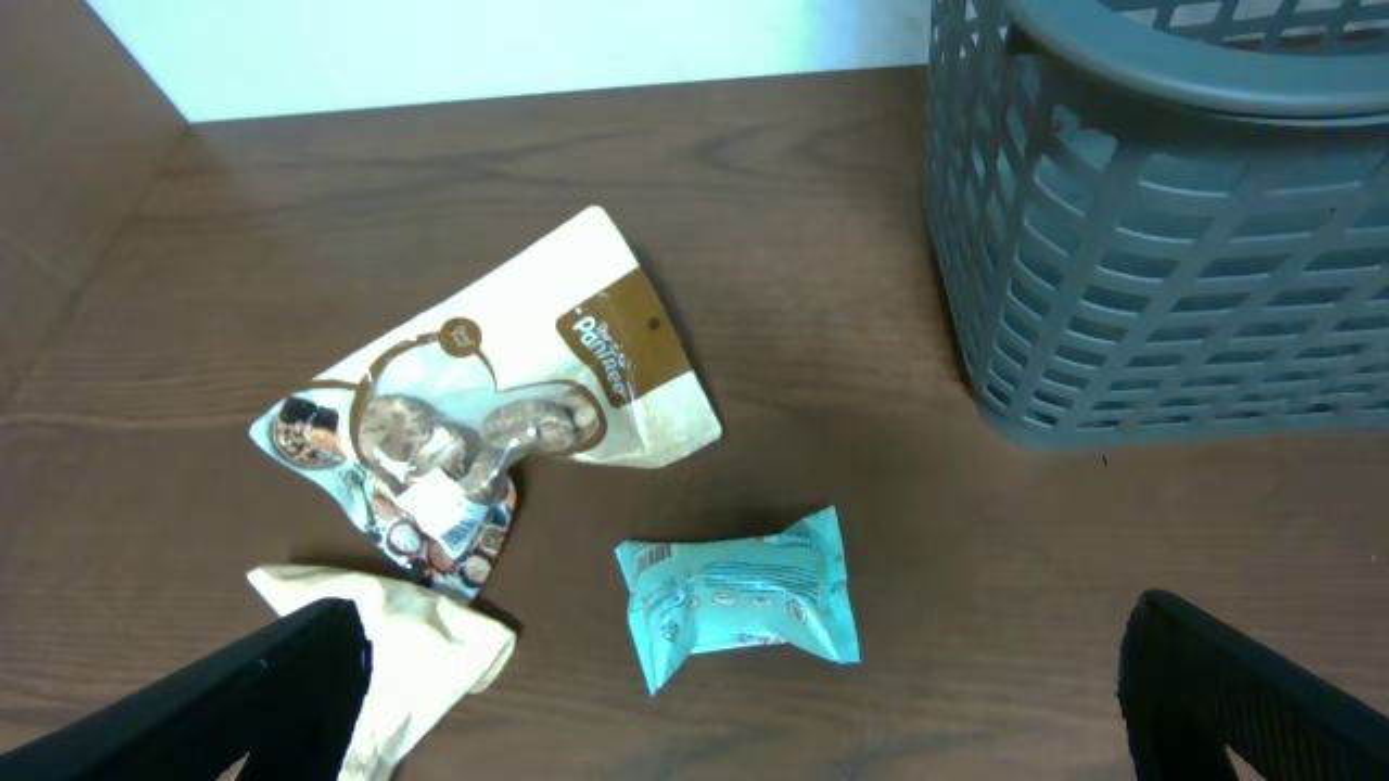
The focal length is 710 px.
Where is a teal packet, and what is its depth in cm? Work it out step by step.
Location: (734, 593)
Edges: (630, 620), (844, 585)
Size in pixels = √((844 − 630)² + (620 − 585)²) = 217 px
Physical size ≈ 11.1 cm
Distance from the camera = focal length × physical size / size in pixels = 710 × 11.1 / 217 = 36.3 cm
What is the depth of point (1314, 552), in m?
0.365
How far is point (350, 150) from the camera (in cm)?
64.4
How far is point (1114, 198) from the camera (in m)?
0.224
